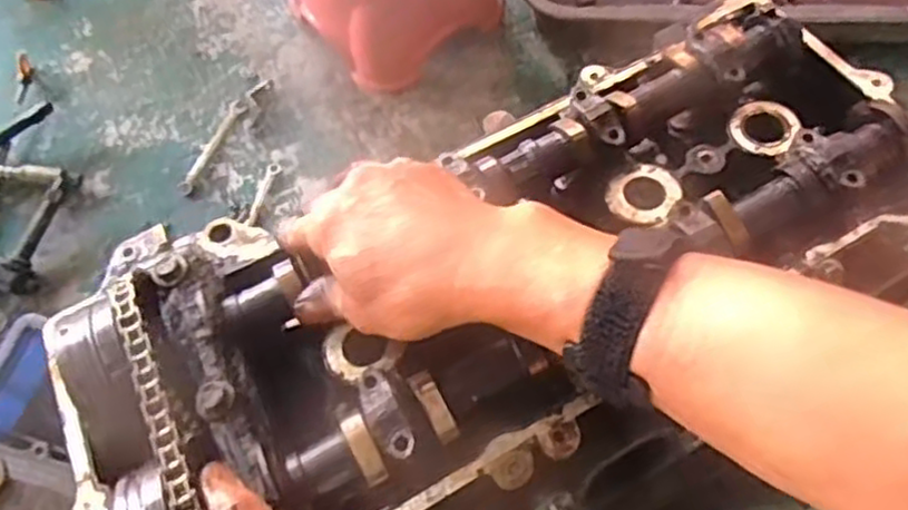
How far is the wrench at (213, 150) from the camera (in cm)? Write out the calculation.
Opposite edges: (244, 100), (182, 193)
Real span parallel to the image plane ≈ 14.8 cm
Span in pixels = √((244 - 182)² + (193 - 100)²) = 112 px
Focal length ≈ 780 px
Depth = focal length × real span / span in pixels = 780 × 14.8 / 112 = 103.1 cm
